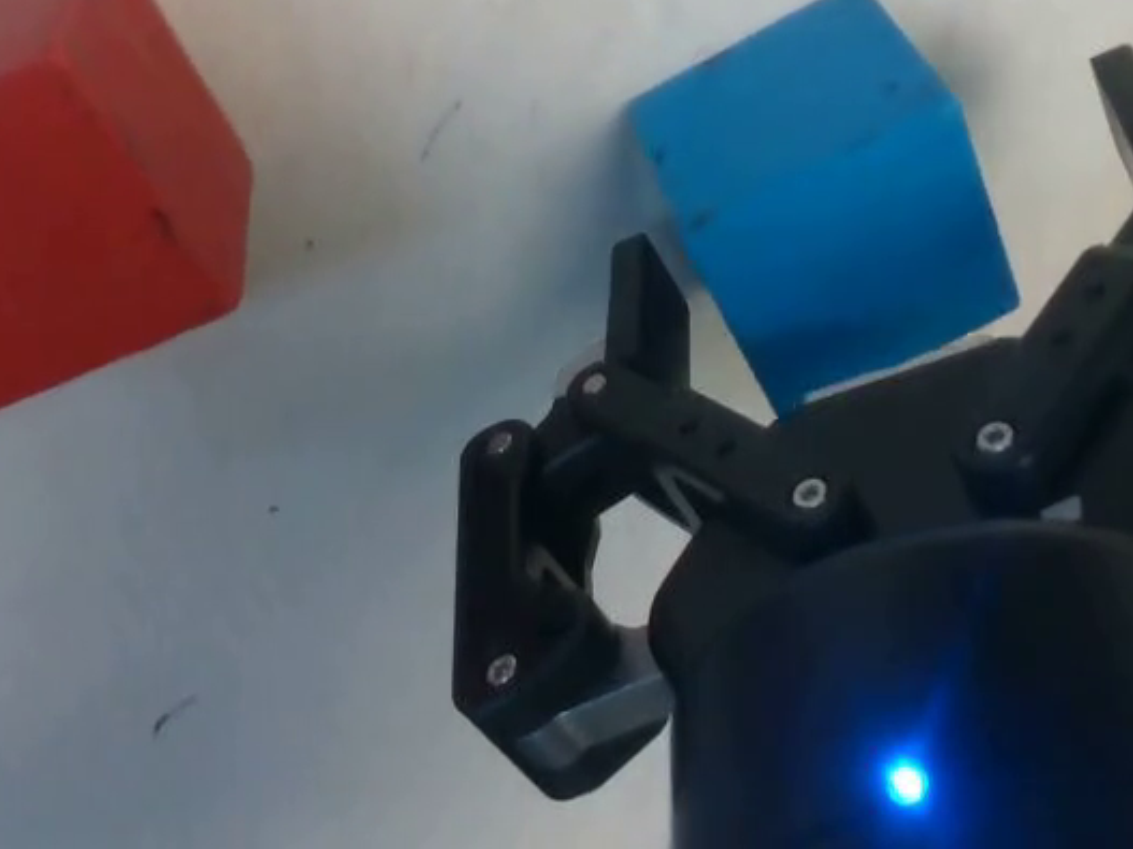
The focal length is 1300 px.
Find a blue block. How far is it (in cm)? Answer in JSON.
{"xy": [813, 160], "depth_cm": 21.4}
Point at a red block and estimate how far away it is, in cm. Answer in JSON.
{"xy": [110, 170], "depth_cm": 18.6}
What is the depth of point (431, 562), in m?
0.316
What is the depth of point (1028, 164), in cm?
28.2
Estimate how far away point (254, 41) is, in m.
0.232
